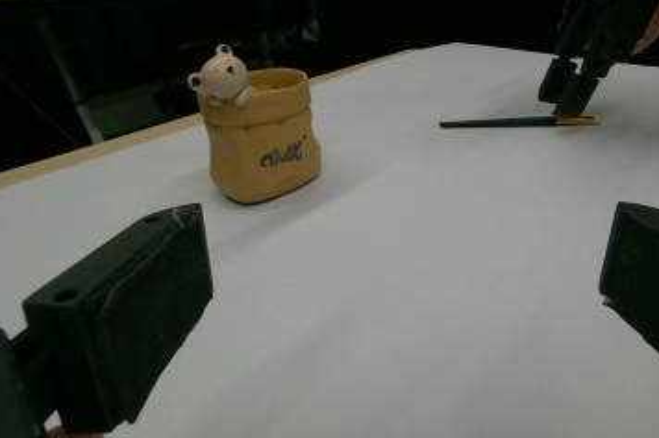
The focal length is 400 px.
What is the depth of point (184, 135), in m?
0.41
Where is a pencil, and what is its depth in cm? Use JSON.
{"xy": [534, 121], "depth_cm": 38.3}
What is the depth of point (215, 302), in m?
0.21
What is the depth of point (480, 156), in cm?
33.8
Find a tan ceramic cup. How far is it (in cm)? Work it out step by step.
Pixel: (263, 146)
Edge pixels: (210, 144), (312, 127)
Span in pixels = sqrt((312 - 210)^2 + (144 - 127)^2) = 103 px
Physical span ≈ 7.2 cm
Depth = focal length * physical span / span in pixels = 400 * 7.2 / 103 = 28.0 cm
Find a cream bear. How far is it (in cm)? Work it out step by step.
Pixel: (221, 82)
Edge pixels: (210, 97), (243, 63)
Span in pixels = sqrt((243 - 210)^2 + (97 - 63)^2) = 47 px
Physical span ≈ 2.9 cm
Depth = focal length * physical span / span in pixels = 400 * 2.9 / 47 = 24.7 cm
